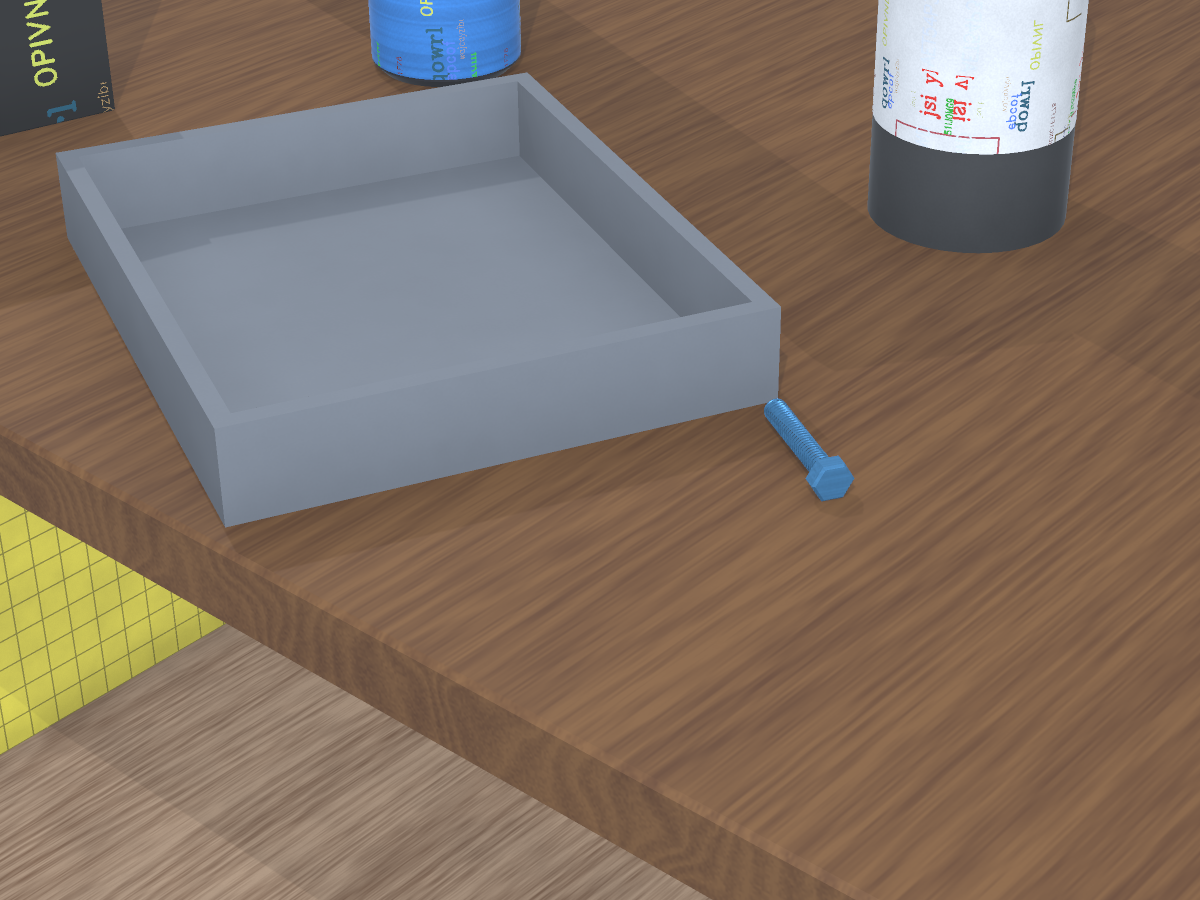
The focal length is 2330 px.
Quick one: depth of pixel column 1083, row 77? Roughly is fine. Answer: 1015 mm
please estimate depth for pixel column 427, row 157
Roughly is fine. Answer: 925 mm
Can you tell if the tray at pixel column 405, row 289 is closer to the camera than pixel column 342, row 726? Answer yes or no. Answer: Yes
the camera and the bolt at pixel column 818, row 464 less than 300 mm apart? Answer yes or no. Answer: No
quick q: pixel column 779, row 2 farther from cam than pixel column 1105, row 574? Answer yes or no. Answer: Yes
